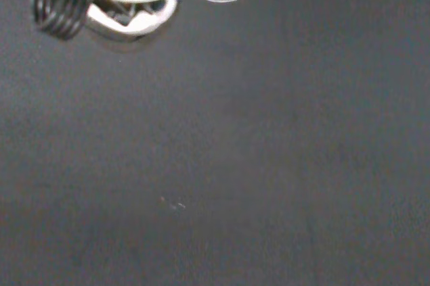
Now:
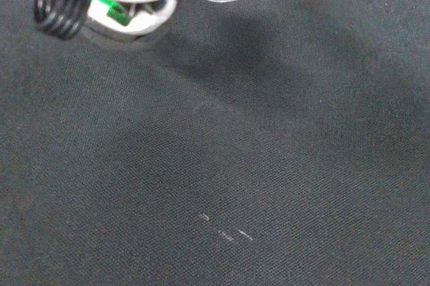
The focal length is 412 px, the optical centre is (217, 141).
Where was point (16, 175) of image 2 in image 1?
[74, 186]
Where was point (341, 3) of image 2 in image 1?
[230, 85]
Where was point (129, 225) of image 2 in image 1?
[128, 204]
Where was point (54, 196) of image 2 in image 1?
[92, 194]
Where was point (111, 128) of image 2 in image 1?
[115, 161]
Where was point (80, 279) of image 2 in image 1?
[109, 228]
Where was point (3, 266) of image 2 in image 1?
[74, 225]
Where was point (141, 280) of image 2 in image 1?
[136, 227]
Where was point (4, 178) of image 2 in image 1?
[69, 188]
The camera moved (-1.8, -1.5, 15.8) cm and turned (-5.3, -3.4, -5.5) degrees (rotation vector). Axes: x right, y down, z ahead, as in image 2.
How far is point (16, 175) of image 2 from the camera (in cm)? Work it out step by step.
Match in image 1: (74, 186)
Lens distortion: small
Corrected for the turn = (74, 186) rotated by (5.3, 3.4, 5.5) degrees = (100, 135)
Parallax in x = 100 − 16 = 84 px
Pixels from centre = 100 − 217 = -117 px
Depth = (focal length × move right − pixels from centre × move ahead) ÷ parallax = (412 × (-1.8) − (-117) × 15.8) ÷ 84 = (-741.6 − (-1848.6)) ÷ 84 = 1107 ÷ 84 = 13.2 cm
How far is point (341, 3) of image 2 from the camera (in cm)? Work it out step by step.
Match in image 1: (230, 85)
Lens distortion: small
Corrected for the turn = (230, 85) rotated by (5.3, 3.4, 5.5) degrees = (262, 48)
Parallax in x = 262 − 341 = -79 px
Pixels from centre = 262 − 217 = 45 px
Depth = (focal length × move right − pixels from centre × move ahead) ÷ parallax = (412 × (-1.8) − 45 × 15.8) ÷ (-79) = (-741.6 − 711) ÷ (-79) = -1452.6 ÷ (-79) = 18.4 cm
